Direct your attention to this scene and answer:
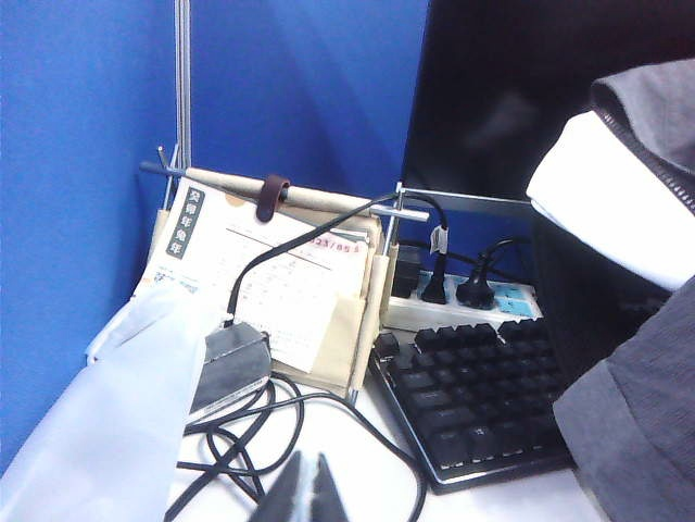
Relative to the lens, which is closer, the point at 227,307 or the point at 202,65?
the point at 227,307

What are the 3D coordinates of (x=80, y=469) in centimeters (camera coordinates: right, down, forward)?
(-14.6, 11.0, 26.2)

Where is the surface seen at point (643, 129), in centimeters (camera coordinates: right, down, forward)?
(18.3, -8.5, 31.7)

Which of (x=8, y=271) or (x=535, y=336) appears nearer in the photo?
(x=8, y=271)

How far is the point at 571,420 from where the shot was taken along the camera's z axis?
0.267m

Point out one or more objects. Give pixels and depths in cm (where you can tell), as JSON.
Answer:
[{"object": "clear plastic bag", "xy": [118, 423]}, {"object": "black keyboard", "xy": [479, 392], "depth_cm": 37.2}, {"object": "gray clothes", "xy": [641, 435], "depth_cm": 23.0}, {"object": "power strip", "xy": [437, 314], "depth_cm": 49.6}]

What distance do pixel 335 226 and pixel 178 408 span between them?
17.3 cm

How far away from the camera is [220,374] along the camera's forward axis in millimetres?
354

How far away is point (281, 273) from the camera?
0.404m

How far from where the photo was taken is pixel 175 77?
522 mm

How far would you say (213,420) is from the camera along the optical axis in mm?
343

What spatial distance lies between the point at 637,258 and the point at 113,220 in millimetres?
368

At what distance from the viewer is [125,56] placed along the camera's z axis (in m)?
0.386

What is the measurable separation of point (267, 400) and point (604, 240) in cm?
25.7

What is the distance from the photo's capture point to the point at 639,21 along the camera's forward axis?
405 mm

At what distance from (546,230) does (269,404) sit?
9.20 inches

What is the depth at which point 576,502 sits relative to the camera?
1.048 ft

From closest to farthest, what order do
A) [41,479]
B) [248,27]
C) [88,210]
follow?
1. [41,479]
2. [88,210]
3. [248,27]
